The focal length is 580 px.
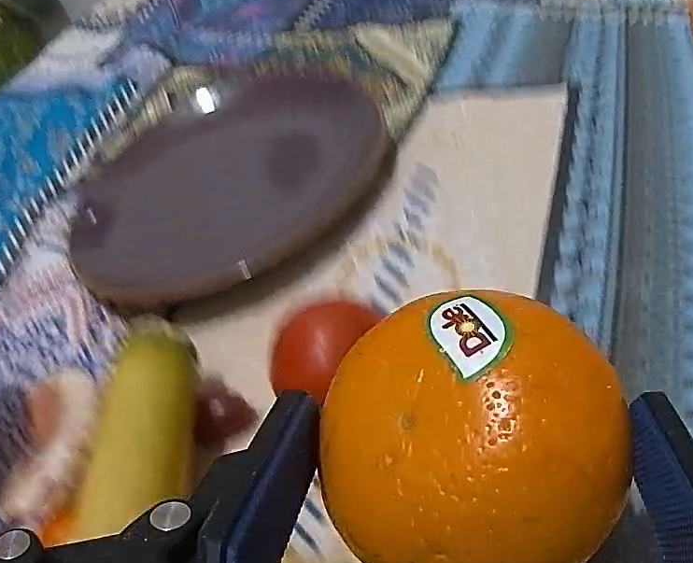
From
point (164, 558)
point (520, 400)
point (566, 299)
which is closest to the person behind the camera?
point (164, 558)

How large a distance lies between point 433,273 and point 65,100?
1.304 ft

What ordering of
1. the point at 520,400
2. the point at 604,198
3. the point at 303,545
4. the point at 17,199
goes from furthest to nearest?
the point at 17,199, the point at 604,198, the point at 303,545, the point at 520,400

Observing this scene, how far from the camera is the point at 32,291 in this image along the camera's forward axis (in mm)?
313

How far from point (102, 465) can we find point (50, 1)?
5.539 ft

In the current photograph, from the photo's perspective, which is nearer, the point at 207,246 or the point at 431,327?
the point at 431,327

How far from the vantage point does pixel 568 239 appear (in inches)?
9.36

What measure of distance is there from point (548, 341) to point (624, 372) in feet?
0.375

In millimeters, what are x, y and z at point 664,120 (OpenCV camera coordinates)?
(166, -86, 264)

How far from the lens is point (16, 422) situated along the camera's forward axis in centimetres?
25.3

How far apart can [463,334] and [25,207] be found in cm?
38.1

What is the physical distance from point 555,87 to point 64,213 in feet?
1.062

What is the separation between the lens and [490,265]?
0.798ft

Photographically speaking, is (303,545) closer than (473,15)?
Yes

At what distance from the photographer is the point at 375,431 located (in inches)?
3.84

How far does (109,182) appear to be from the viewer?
0.346 m

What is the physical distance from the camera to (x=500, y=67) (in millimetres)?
347

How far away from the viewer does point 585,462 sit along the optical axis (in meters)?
0.088

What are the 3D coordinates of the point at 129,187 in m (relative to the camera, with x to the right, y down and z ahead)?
(-0.139, -0.057, 0.345)

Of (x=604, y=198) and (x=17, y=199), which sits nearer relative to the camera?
(x=604, y=198)

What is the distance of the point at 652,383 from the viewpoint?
0.183m

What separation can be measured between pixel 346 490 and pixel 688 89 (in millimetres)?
299

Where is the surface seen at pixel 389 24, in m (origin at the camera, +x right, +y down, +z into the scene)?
(0.028, -0.202, 0.426)
